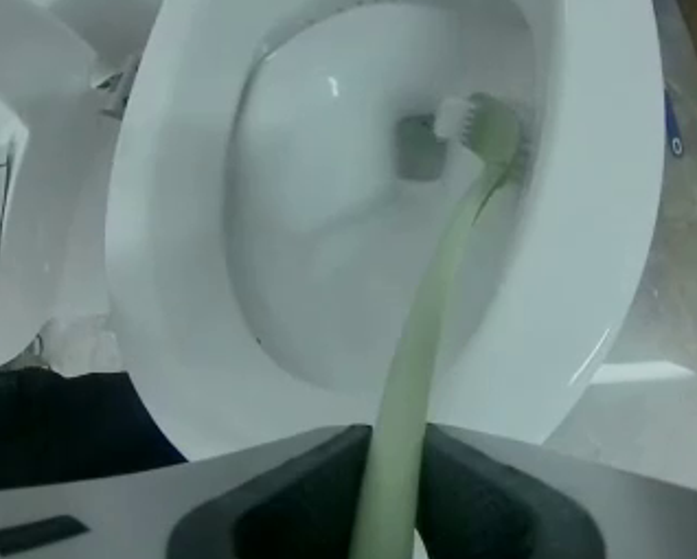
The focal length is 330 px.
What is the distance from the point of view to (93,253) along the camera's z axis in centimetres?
74.8

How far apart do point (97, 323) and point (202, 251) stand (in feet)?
3.21

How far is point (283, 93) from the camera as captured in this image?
1.007 ft

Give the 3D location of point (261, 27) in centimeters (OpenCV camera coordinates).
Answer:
(-8.9, -23.5, 26.2)

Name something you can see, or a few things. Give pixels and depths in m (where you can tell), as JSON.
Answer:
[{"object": "toilet bowl", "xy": [603, 143]}, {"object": "toilet brush", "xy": [421, 345], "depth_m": 0.113}]

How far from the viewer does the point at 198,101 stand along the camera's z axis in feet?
0.83

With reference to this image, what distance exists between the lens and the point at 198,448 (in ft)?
0.68

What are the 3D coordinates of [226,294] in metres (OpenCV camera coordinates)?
(-0.103, 0.013, 0.276)

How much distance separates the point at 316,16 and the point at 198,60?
0.409 feet

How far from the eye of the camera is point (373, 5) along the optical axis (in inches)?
10.28

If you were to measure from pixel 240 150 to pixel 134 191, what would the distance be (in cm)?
11.1

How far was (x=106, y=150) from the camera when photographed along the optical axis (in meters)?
0.69

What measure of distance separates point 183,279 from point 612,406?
1.682ft

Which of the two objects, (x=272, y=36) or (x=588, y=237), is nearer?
(x=588, y=237)

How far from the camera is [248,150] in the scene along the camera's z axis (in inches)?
12.24

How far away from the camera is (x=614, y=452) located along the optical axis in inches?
13.32

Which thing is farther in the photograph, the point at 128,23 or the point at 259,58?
the point at 128,23
